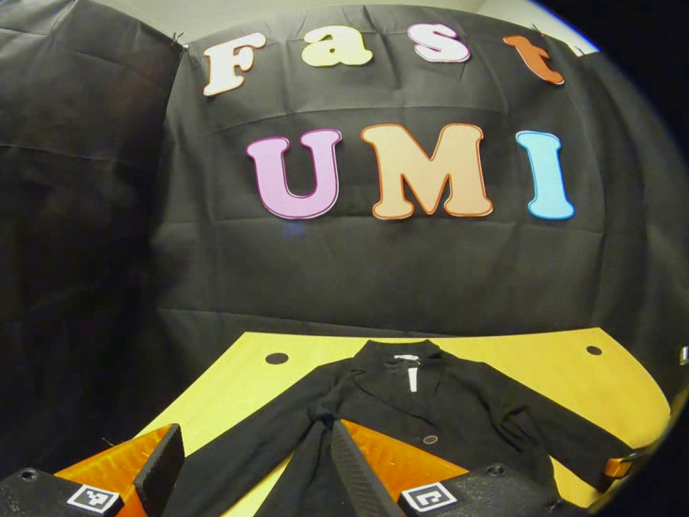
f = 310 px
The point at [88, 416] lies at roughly 42.6cm from the camera.
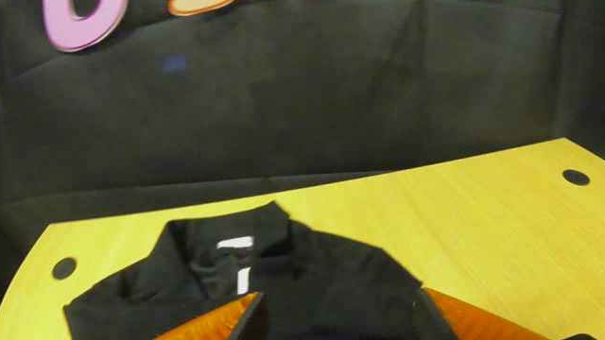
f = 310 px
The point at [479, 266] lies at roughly 25.5cm from the camera.
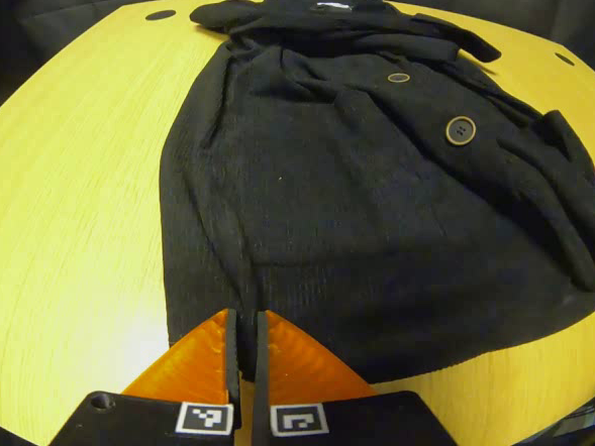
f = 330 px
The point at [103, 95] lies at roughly 23.6cm from the camera.
